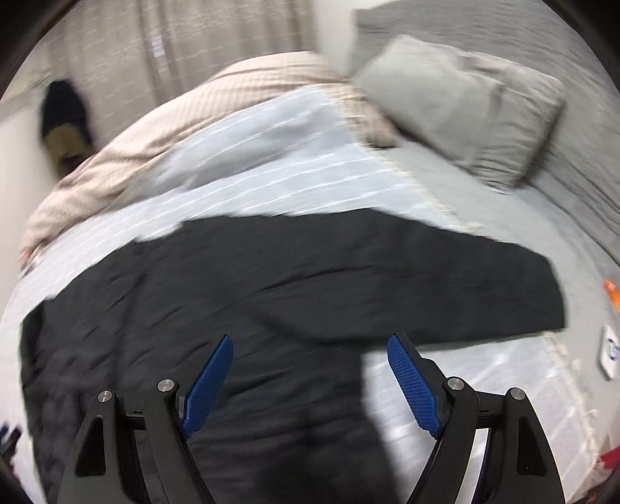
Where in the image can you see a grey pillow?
(465, 104)

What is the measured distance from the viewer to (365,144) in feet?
1.710

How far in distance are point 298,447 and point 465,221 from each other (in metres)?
0.376

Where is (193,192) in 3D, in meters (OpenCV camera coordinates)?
(-0.281, -0.194, 0.503)

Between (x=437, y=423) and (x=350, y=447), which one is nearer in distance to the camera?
(x=437, y=423)

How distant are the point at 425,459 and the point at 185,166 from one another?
71.5 cm

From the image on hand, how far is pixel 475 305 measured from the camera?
0.210 meters

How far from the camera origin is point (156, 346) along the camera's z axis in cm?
22.4

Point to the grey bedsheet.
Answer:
(515, 216)

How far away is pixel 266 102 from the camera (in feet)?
1.653

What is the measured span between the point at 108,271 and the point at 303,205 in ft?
1.292

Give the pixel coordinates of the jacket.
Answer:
(217, 310)

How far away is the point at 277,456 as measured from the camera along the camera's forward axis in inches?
5.51

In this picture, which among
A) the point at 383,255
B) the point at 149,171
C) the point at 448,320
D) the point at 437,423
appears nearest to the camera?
the point at 437,423

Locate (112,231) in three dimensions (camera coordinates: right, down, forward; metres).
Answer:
(-0.522, -0.109, 0.460)

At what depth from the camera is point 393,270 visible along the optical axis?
0.826 ft

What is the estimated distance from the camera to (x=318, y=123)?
1.701ft

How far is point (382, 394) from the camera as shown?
0.610 ft

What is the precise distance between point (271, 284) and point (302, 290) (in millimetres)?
39

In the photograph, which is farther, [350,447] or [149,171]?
[149,171]
